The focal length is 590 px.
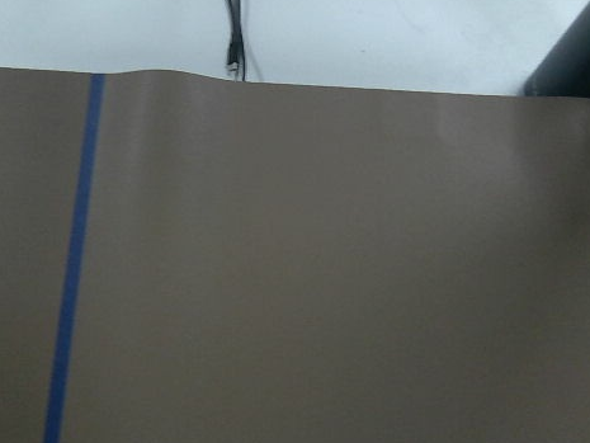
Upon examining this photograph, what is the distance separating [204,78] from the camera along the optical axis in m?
0.403

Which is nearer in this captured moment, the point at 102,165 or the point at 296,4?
the point at 102,165

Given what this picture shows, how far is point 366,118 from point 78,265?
21.1 centimetres

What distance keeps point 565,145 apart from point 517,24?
0.186 metres

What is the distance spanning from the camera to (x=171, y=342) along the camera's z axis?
14.13 inches

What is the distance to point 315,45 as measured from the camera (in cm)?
52.5

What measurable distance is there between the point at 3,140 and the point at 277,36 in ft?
0.832

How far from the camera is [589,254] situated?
0.375 m

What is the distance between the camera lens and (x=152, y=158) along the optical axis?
1.273 ft

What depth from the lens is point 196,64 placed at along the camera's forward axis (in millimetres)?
517

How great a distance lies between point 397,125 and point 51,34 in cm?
33.2

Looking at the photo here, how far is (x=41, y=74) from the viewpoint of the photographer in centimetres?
40.2

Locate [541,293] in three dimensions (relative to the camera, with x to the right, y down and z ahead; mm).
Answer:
(152, 45, 369)

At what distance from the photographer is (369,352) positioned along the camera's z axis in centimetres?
35.9

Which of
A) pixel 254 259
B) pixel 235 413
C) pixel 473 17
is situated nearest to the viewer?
pixel 235 413

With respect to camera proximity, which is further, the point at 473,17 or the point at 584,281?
the point at 473,17

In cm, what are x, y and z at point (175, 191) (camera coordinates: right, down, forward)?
(-7.8, -2.0, 38.3)

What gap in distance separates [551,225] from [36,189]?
33.4 centimetres

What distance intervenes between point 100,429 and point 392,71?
363 mm

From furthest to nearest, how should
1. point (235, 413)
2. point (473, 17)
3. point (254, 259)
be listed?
point (473, 17) > point (254, 259) > point (235, 413)

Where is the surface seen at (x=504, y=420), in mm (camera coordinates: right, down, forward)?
(123, 117, 350)

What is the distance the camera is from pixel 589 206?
382 millimetres

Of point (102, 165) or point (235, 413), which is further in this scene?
point (102, 165)
